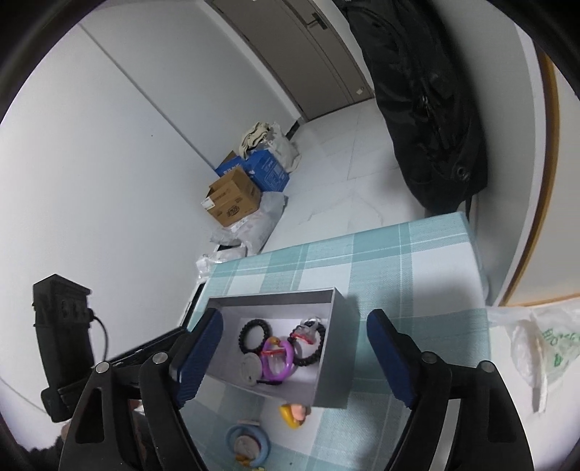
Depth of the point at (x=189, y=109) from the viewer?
around 1145 mm
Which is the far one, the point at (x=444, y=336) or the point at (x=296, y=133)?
the point at (x=296, y=133)
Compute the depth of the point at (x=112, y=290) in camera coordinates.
around 765 mm
